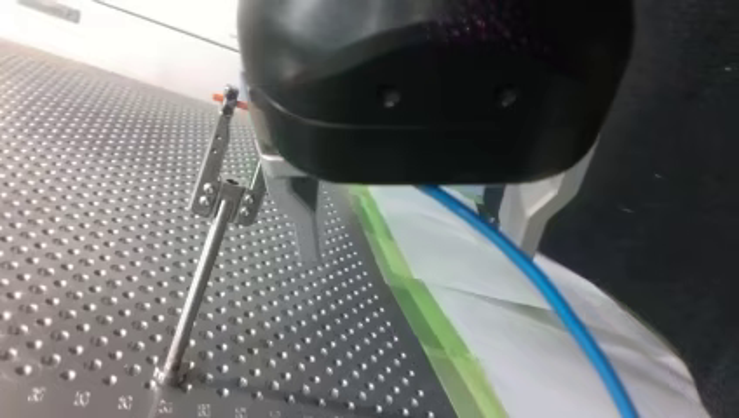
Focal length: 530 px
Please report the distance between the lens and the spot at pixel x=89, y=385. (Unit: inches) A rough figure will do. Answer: The spot at pixel x=89, y=385 sits about 11 inches away.
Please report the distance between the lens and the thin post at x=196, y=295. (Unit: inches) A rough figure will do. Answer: The thin post at x=196, y=295 sits about 11 inches away.
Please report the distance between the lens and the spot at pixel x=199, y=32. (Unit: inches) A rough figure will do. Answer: The spot at pixel x=199, y=32 sits about 49 inches away.
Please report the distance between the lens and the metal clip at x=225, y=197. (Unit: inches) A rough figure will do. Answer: The metal clip at x=225, y=197 sits about 10 inches away.
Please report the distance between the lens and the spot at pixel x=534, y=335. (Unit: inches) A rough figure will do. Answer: The spot at pixel x=534, y=335 sits about 22 inches away.
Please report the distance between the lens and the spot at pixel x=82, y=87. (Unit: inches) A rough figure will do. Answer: The spot at pixel x=82, y=87 sits about 27 inches away.
